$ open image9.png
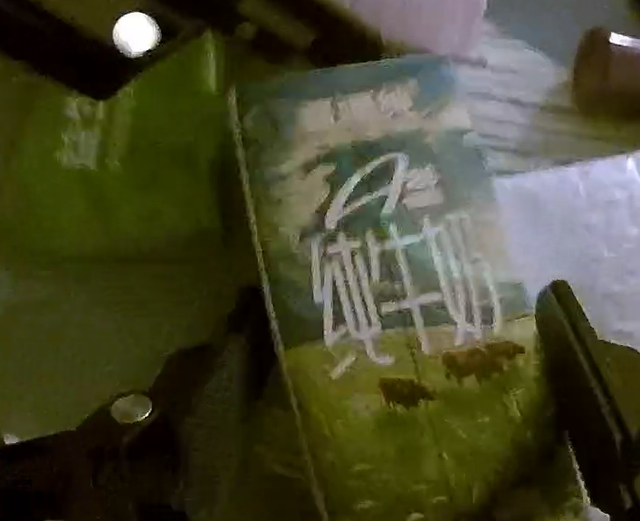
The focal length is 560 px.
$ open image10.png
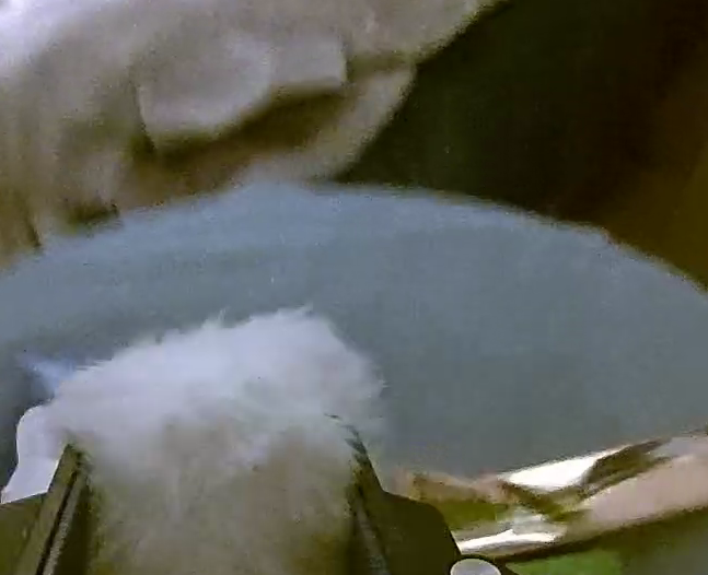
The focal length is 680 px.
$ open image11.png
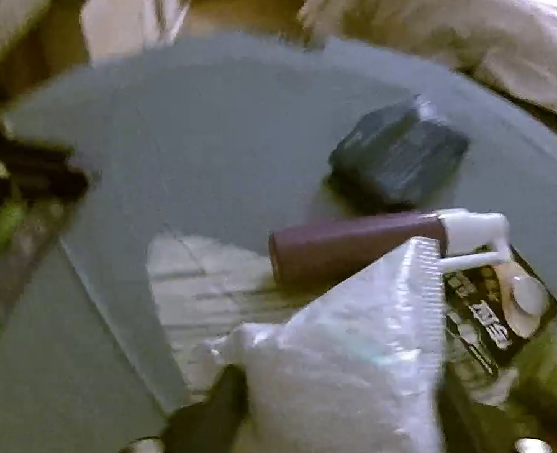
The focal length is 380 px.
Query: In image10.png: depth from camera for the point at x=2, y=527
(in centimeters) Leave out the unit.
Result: 8.2
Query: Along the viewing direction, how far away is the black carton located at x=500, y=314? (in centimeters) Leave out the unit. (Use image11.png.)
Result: 14.7
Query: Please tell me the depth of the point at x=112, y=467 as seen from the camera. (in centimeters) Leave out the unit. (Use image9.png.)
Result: 7.2
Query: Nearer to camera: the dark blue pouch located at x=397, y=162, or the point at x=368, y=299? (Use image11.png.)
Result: point at x=368, y=299
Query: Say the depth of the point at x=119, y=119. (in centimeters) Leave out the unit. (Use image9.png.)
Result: 14.0
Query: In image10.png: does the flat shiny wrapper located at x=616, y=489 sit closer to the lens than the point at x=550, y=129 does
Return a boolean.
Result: true
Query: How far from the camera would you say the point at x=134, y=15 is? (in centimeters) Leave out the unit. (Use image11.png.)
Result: 106.5
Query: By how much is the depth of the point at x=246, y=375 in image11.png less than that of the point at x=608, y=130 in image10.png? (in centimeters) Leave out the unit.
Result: 66.5
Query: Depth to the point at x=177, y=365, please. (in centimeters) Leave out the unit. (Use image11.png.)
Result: 13.8
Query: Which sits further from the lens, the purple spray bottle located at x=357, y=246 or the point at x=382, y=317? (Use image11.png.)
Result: purple spray bottle located at x=357, y=246
